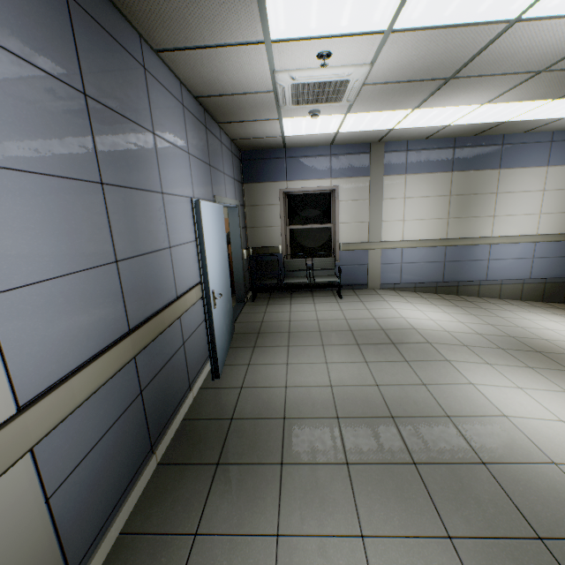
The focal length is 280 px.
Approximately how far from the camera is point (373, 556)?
1.57 metres

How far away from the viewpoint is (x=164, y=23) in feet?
6.89

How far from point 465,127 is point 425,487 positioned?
6.02 m

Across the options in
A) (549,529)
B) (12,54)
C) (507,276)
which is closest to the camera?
(12,54)

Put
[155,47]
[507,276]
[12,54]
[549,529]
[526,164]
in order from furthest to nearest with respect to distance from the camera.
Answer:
[507,276] > [526,164] > [155,47] > [549,529] > [12,54]

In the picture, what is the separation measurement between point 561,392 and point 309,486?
297 cm

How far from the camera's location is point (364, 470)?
2092 mm

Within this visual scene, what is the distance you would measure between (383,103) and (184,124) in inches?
106

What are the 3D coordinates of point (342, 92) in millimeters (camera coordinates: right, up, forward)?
(713, 2244, 3332)

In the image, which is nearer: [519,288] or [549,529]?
[549,529]

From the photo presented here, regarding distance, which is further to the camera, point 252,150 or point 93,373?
point 252,150

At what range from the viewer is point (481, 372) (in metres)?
3.30

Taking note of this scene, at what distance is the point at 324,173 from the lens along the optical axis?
250 inches

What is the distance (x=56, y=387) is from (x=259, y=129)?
4.70 metres

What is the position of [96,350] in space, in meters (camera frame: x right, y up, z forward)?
(-1.08, -0.39, 1.64)

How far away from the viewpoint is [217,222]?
3730mm

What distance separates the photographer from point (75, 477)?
4.79 feet

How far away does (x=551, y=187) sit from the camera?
6.21 metres

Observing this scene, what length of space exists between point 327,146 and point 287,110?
247cm

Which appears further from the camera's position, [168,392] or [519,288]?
[519,288]

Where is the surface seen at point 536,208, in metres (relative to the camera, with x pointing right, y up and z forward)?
(5.69, 1.65, 6.33)

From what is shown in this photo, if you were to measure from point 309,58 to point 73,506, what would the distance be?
3732mm

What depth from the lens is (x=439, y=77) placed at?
320 centimetres
